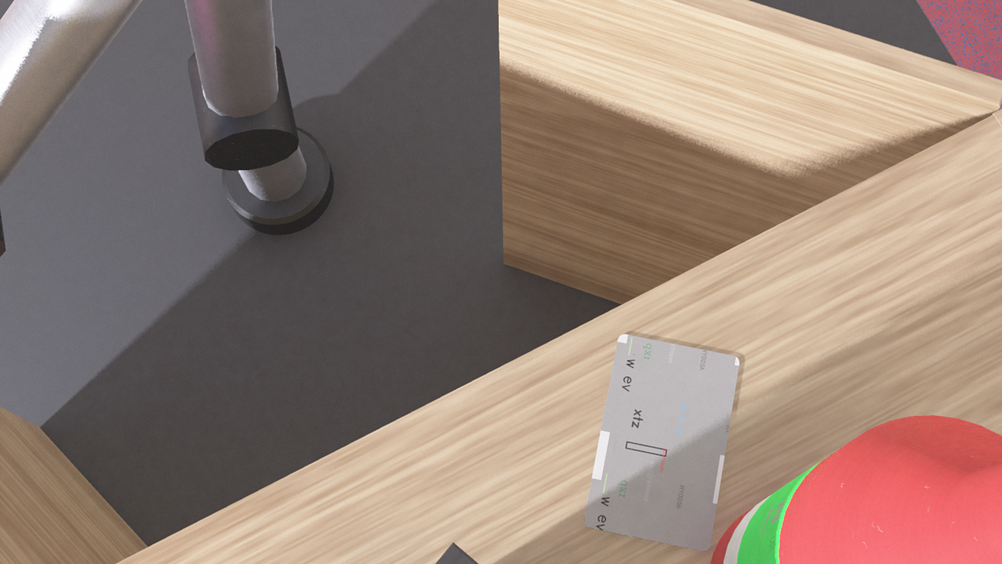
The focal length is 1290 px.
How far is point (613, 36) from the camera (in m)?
0.670
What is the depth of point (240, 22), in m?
0.810
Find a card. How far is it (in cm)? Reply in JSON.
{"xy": [663, 442], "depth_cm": 55.6}
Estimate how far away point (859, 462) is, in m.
0.356
